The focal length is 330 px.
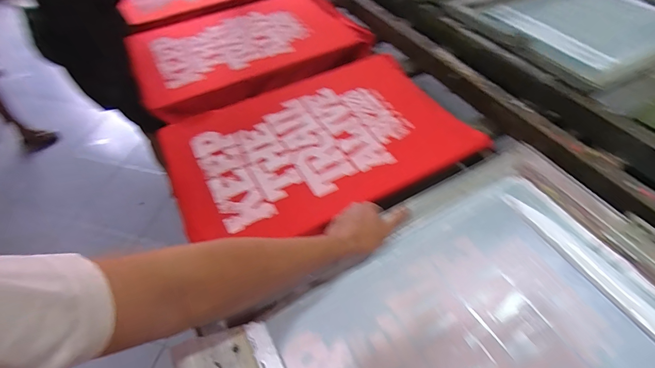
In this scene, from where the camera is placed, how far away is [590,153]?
24.18 inches

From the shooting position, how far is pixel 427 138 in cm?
71.6

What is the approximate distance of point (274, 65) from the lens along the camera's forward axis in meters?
0.931

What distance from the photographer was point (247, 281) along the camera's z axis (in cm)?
34.5

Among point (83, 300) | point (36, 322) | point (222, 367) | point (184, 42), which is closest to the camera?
point (36, 322)

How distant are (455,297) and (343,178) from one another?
287 mm

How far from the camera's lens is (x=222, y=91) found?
85.7cm

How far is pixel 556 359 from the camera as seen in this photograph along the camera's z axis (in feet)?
1.461

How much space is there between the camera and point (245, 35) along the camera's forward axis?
0.996 metres

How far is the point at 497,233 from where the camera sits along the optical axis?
0.565 metres

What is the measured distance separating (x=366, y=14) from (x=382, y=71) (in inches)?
10.62

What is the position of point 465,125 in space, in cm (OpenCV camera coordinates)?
(32.9, -14.0, 78.9)

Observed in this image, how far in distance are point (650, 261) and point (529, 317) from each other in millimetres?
218

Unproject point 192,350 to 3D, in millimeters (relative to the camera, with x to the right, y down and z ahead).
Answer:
(-163, 200, 398)

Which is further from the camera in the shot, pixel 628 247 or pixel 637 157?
pixel 637 157

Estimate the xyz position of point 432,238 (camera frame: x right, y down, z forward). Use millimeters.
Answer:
(177, 92, 556)

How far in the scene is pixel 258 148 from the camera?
2.317ft

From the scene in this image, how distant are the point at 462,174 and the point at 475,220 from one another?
9.4 cm

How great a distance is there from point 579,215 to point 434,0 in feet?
2.593

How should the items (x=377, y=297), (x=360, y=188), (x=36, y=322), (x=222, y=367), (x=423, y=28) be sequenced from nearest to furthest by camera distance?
(x=36, y=322), (x=222, y=367), (x=377, y=297), (x=360, y=188), (x=423, y=28)

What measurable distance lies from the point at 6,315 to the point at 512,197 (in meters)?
0.666

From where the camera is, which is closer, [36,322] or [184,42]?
[36,322]

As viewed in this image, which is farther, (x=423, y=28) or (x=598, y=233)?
(x=423, y=28)
